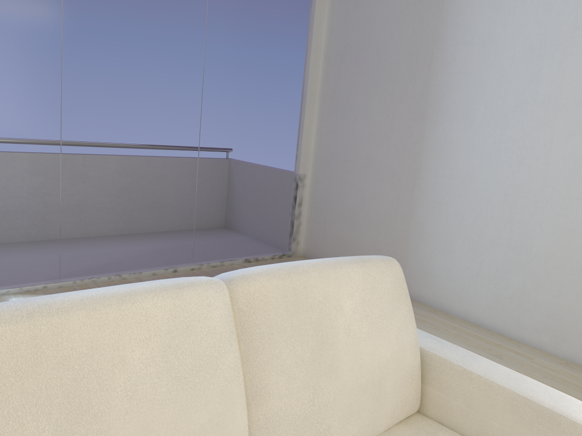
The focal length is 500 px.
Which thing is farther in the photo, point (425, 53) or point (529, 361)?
point (425, 53)

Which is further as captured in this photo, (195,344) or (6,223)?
(6,223)

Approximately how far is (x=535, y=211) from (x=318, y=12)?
2434 mm

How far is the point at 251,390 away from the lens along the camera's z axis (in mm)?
1167

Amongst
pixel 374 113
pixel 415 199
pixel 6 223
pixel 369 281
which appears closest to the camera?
pixel 369 281

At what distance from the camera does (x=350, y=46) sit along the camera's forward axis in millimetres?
4141

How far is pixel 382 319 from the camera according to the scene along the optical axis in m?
1.45

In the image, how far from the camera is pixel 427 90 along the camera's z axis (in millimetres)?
3609

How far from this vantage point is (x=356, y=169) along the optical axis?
416cm

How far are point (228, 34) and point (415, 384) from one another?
3.08 metres

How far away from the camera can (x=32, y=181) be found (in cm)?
314

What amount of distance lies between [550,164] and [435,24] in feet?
4.23

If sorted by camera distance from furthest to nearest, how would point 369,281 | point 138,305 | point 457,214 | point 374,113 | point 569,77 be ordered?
1. point 374,113
2. point 457,214
3. point 569,77
4. point 369,281
5. point 138,305

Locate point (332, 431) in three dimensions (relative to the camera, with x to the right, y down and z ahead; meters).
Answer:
(0.11, 0.54, 1.28)

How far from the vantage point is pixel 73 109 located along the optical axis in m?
3.20

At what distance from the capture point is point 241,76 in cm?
395

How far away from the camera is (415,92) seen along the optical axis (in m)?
3.69

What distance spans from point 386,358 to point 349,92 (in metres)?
3.11

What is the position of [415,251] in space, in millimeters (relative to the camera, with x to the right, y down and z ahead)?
(929, 248, 3754)

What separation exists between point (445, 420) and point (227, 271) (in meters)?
2.71

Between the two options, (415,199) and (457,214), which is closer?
(457,214)

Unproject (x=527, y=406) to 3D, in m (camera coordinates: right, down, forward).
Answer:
(0.63, 0.50, 1.33)

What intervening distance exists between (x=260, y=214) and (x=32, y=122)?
1.91 meters
